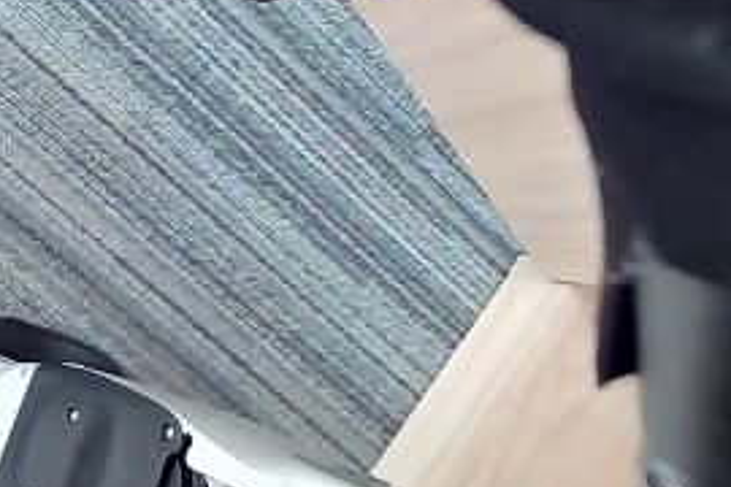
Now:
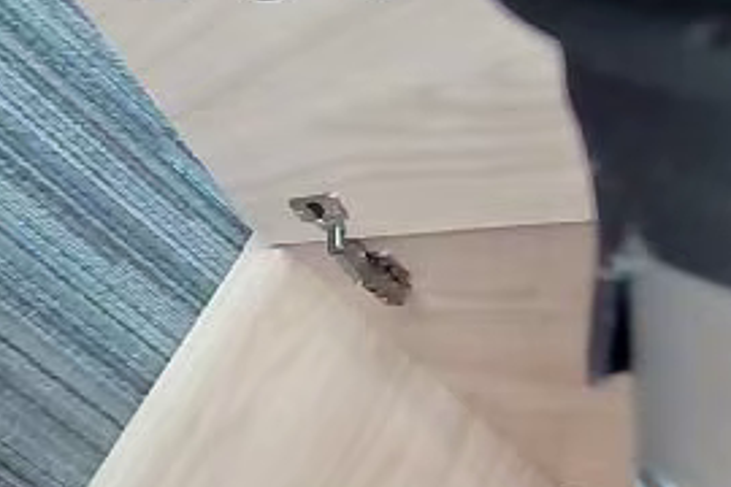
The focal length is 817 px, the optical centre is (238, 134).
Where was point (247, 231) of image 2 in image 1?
[514, 253]
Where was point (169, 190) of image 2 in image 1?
[424, 202]
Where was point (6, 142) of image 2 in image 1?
[249, 142]
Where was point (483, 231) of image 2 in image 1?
out of view
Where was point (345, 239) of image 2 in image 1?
hidden
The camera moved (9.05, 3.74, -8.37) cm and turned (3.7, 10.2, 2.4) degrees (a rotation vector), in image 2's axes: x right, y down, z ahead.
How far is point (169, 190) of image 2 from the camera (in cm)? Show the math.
In image 1: (424, 202)
Lens distortion: small
Corrected for the turn = (424, 202) rotated by (-3.7, -10.2, -2.4) degrees = (280, 249)
Parallax in x = 280 - 169 = 111 px
Pixels from centre = 280 - 238 = 42 px
Depth = (focal length * move right - pixels from centre * move ahead) / parallax = (817 * 9.05 - 42 * (-8.37)) / 111 = (7393.85 - (-351.54)) / 111 = 7745.39 / 111 = 69.8 cm
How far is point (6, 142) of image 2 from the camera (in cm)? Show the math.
In image 1: (249, 142)
Lens distortion: small
Corrected for the turn = (249, 142) rotated by (-3.7, -10.2, -2.4) degrees = (104, 198)
Parallax in x = 104 - 6 = 98 px
Pixels from centre = 104 - 238 = -134 px
Depth = (focal length * move right - pixels from centre * move ahead) / parallax = (817 * 9.05 - (-134) * (-8.37)) / 98 = (7393.85 - 1121.58) / 98 = 6272.27 / 98 = 64.0 cm
